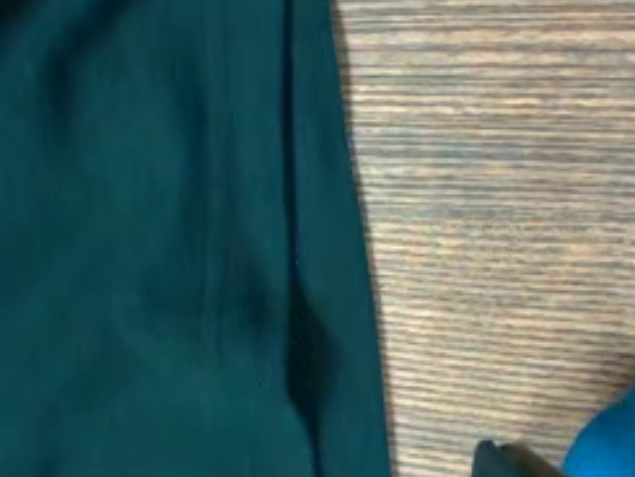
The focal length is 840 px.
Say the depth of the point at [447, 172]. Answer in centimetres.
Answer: 17.5cm
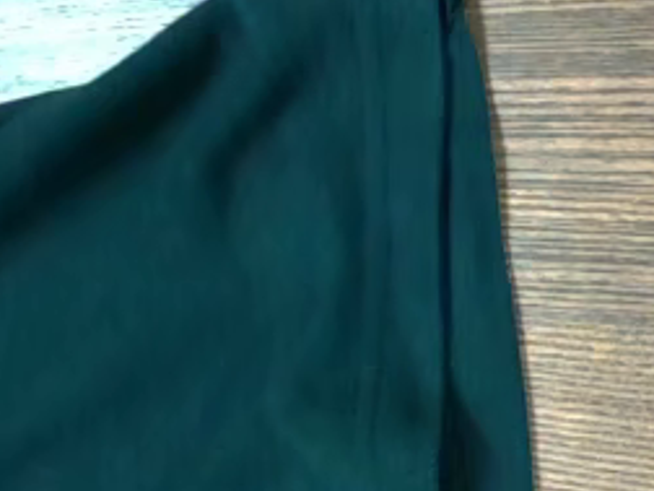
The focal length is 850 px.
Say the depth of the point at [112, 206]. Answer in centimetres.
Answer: 22.0cm
